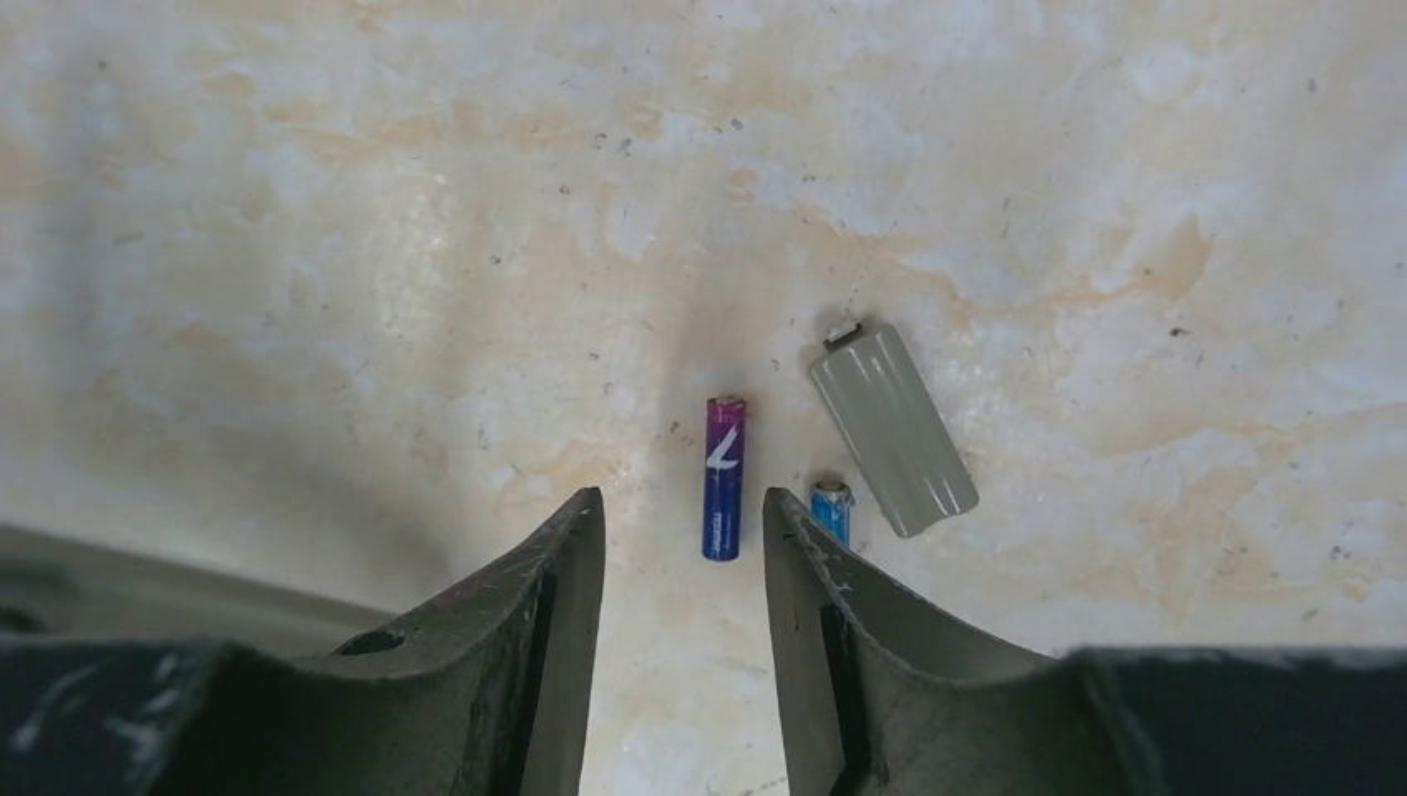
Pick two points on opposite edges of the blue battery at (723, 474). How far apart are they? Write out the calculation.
True size ≈ 4.3 cm
Edge pixels: (719, 559), (727, 397)
Size in pixels = √((727 - 719)² + (559 - 397)²) = 162 px
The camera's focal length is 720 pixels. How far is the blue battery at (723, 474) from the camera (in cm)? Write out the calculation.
Distance = focal length · true size / size in pixels = 720 · 4.3 / 162 = 19.1 cm
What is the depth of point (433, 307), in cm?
19.4
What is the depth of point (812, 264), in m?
0.182
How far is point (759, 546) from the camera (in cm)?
19.9
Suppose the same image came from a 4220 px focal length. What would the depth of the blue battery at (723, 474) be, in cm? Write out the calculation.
Distance = focal length · true size / size in pixels = 4220 · 4.3 / 162 = 112.0 cm
